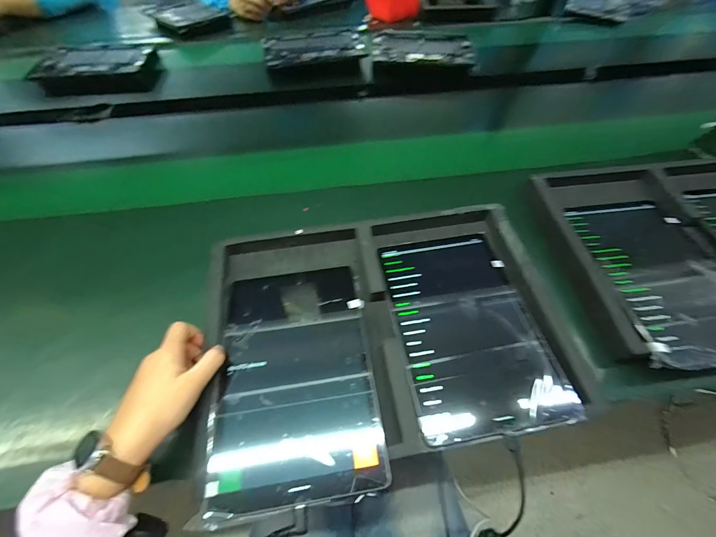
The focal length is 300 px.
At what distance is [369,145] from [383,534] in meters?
0.680

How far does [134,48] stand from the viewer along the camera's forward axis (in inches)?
30.53

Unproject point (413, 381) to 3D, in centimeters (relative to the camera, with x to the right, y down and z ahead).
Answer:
(6.0, 12.4, 33.0)

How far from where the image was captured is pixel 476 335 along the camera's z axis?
36.3 cm

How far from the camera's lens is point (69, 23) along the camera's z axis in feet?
3.242

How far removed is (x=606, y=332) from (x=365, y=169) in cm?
52.2

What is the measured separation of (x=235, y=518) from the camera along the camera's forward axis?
0.268m

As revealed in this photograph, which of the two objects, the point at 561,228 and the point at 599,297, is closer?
the point at 599,297

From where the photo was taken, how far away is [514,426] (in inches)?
12.00

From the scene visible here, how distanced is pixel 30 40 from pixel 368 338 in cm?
142.3

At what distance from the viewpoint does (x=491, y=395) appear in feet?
1.050

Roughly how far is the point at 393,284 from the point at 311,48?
720mm

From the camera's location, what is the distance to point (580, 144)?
627 mm

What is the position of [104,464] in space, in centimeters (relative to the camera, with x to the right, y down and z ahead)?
(-20.9, 16.1, 24.8)

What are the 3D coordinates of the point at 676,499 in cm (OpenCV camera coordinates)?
(95.0, 69.0, 89.8)

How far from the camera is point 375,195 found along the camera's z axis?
1.699 ft

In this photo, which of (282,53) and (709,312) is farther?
(282,53)

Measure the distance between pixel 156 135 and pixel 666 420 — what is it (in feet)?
5.888

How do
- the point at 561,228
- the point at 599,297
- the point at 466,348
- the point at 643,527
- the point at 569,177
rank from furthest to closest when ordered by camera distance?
the point at 643,527, the point at 569,177, the point at 561,228, the point at 599,297, the point at 466,348

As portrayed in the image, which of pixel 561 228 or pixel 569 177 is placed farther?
pixel 569 177

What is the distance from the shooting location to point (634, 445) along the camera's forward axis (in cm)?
95.3

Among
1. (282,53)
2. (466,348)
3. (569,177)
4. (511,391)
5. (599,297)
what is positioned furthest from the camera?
(282,53)

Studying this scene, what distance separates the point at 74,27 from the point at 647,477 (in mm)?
2337
